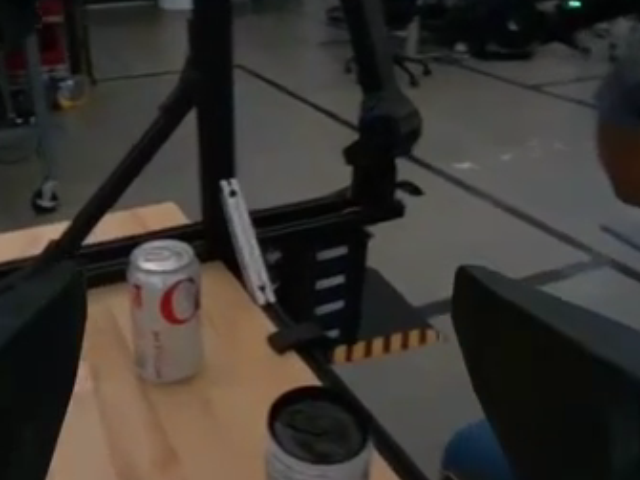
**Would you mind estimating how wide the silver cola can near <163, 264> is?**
Approx. 59 millimeters

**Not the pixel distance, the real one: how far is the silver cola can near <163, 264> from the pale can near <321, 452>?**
Approx. 260 millimeters

